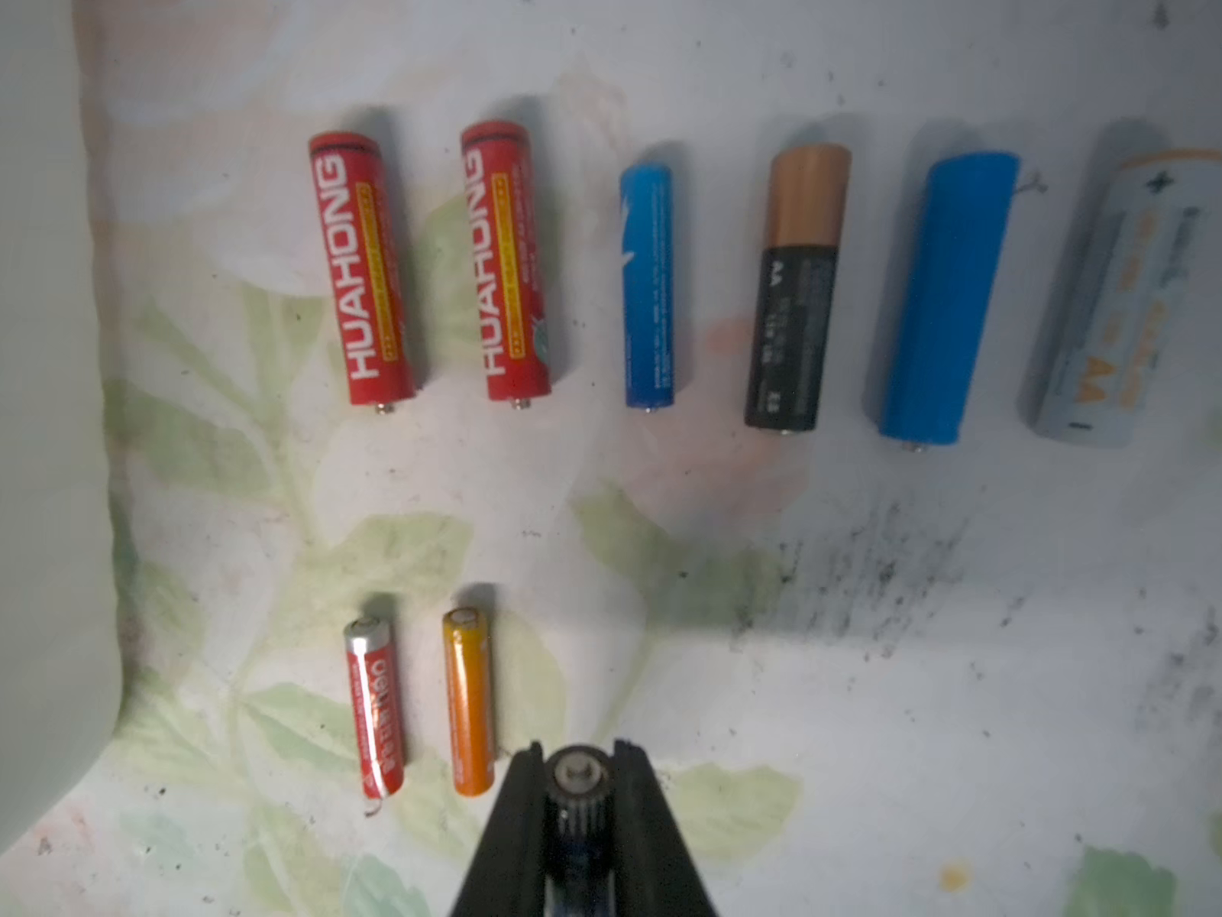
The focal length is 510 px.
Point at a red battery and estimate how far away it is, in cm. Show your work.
Location: (343, 154)
Edge pixels: (330, 277), (396, 267)
Apparent size = √((396 - 330)² + (277 - 267)²) = 67 px
True size ≈ 1.3 cm
Depth = focal length · true size / apparent size = 510 · 1.3 / 67 = 9.9 cm
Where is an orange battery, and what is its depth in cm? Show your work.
Location: (465, 625)
Edge pixels: (465, 608), (474, 796)
Apparent size = √((474 - 465)² + (796 - 608)²) = 188 px
True size ≈ 4.6 cm
Depth = focal length · true size / apparent size = 510 · 4.6 / 188 = 12.5 cm
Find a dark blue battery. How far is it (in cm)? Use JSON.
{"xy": [969, 183], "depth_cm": 9.2}
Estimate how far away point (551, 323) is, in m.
0.11
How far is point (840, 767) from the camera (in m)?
0.13
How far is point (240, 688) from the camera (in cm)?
13.5
